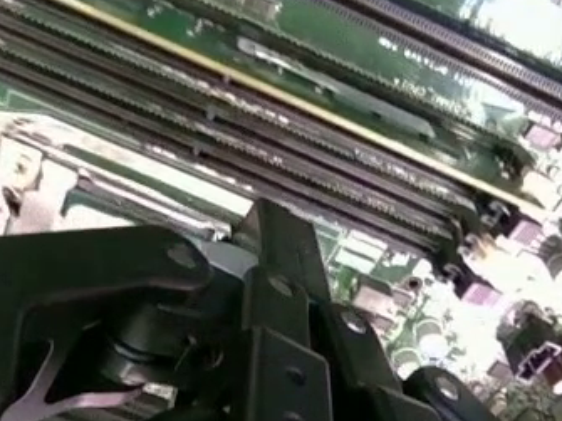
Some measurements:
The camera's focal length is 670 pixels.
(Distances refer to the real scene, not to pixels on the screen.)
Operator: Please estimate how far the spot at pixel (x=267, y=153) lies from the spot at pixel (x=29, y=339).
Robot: 9.8 cm
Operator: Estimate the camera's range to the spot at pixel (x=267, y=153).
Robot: 17.5 cm
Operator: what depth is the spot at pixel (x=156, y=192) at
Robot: 18.1 cm
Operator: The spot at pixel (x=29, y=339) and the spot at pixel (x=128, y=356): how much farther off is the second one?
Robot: 2.0 cm
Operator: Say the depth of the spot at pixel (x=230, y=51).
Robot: 14.1 cm
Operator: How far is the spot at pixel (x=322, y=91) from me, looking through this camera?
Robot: 14.5 cm
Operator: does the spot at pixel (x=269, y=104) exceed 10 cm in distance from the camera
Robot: Yes
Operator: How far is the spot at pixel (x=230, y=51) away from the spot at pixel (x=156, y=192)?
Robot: 5.3 cm
